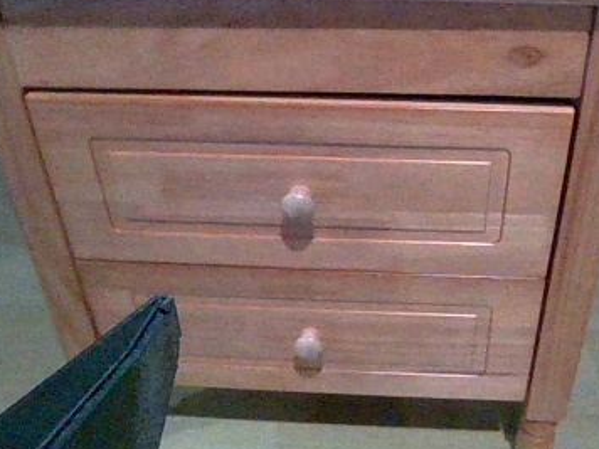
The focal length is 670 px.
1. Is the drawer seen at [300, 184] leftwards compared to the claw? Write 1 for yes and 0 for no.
1
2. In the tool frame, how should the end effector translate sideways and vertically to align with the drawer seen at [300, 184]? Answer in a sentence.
Aligning the claw with the drawer seen at [300, 184] in the gripper's frame takes 7.5 centimeters to the left and 17.8 centimeters down.
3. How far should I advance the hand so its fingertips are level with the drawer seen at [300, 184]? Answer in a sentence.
The remaining forward travel before the fingers are even with the drawer seen at [300, 184] is 33.3 centimeters.
